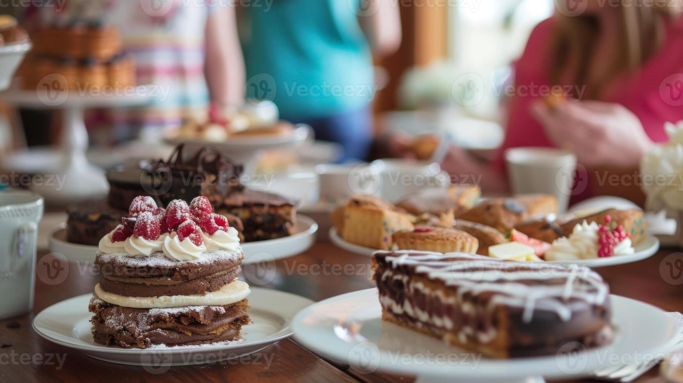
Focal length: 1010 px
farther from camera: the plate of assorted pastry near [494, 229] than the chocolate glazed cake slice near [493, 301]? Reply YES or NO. YES.
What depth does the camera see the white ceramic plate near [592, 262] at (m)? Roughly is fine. 0.80 meters.
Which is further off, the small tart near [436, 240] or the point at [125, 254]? The small tart near [436, 240].
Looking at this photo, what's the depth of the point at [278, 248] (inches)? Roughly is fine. 32 inches.
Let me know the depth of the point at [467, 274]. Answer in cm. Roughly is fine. 64 centimeters.
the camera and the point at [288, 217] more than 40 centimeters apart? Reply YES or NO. YES.
